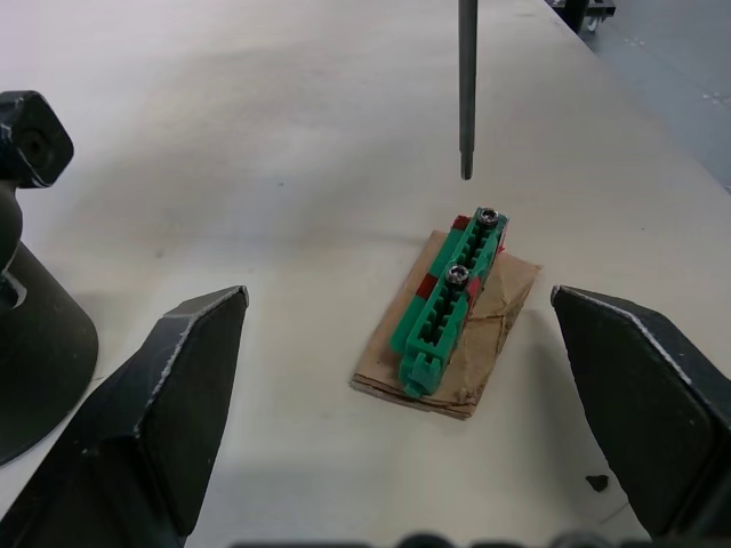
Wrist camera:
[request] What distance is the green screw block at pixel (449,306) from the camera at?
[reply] Estimated at 101 millimeters.
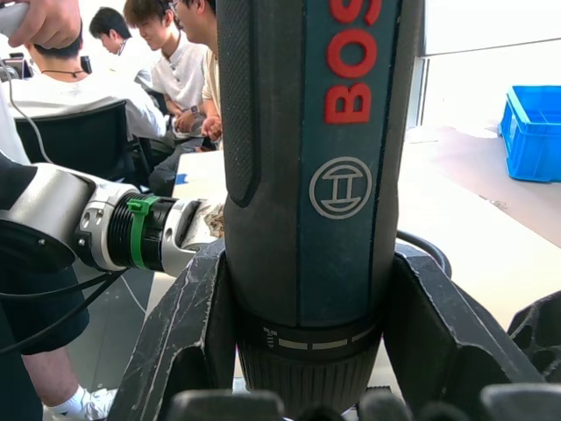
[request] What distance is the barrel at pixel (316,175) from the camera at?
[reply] Estimated at 58 millimeters.
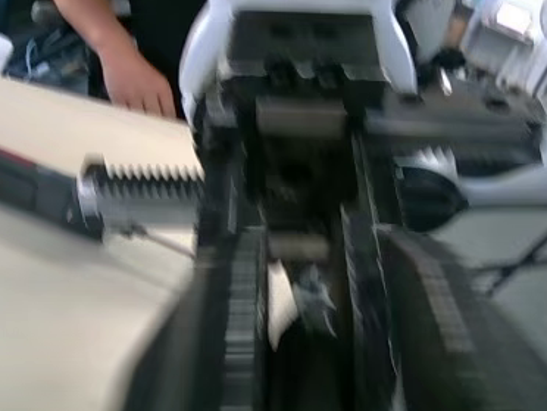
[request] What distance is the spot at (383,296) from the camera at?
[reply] Estimated at 89 millimeters.
